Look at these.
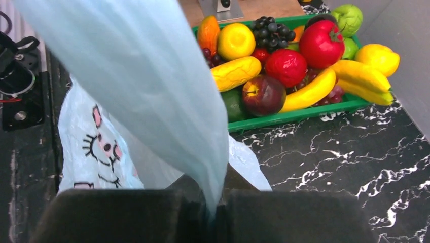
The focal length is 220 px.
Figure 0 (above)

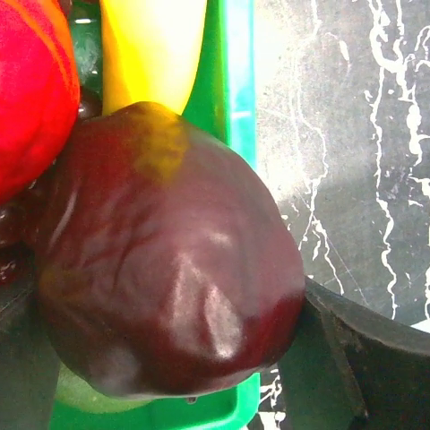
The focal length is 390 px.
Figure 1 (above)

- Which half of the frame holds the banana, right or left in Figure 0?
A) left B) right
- B
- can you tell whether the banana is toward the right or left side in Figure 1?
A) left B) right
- A
